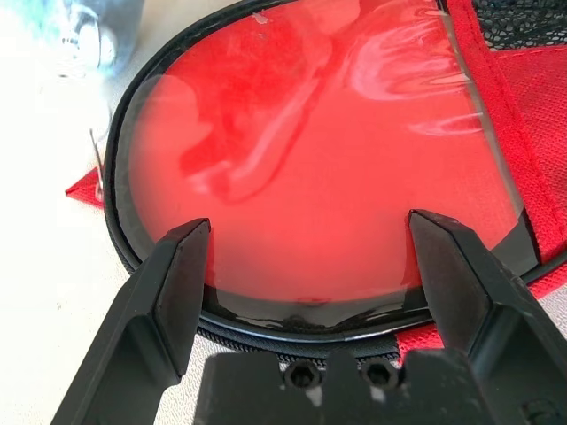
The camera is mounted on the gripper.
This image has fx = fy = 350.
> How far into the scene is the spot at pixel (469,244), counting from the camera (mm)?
about 90 mm
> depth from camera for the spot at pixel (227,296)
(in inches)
about 4.9 in
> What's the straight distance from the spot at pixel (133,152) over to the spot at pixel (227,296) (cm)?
about 7.9 cm
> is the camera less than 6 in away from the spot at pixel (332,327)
yes
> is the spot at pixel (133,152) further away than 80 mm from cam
yes
